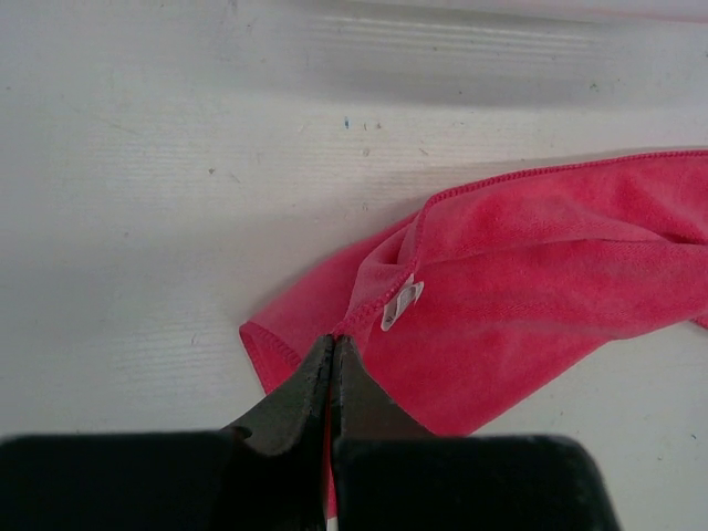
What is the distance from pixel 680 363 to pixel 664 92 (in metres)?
0.188

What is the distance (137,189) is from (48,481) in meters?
0.220

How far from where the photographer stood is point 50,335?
0.223 metres

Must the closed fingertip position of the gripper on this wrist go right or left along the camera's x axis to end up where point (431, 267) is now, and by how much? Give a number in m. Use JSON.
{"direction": "right", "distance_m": 0.050}

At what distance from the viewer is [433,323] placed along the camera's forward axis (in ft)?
0.848

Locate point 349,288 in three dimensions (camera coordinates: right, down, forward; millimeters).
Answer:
(-7, 11, 241)

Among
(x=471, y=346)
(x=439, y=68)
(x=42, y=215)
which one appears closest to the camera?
(x=42, y=215)

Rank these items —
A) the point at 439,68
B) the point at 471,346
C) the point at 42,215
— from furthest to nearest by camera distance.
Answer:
1. the point at 471,346
2. the point at 439,68
3. the point at 42,215

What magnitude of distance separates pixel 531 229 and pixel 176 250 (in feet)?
0.665

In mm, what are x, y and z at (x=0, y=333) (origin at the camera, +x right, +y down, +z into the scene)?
(-185, 33, 218)

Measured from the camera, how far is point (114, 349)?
230 mm

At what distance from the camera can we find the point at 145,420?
0.779 ft

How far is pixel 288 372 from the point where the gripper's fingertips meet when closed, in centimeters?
9.9

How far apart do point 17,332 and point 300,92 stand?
19.3 cm

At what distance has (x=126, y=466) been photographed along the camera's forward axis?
0.032 m

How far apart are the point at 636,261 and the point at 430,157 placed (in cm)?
14.9

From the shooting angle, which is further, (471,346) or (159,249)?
(471,346)

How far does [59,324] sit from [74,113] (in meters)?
0.108

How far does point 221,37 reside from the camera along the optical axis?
221mm

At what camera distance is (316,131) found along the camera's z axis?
23.6 centimetres

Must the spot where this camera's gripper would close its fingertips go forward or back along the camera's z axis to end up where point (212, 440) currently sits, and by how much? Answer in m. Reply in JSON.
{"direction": "back", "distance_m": 0.115}

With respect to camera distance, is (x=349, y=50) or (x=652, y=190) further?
(x=652, y=190)

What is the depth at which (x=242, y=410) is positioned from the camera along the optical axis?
24.8cm

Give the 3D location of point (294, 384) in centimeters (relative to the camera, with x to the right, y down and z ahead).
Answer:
(-1.5, 2.6, 9.9)

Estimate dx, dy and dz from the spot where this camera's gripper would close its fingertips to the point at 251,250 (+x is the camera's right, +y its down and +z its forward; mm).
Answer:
(-52, -35, 89)

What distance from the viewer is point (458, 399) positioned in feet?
0.887

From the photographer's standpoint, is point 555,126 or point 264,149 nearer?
point 264,149
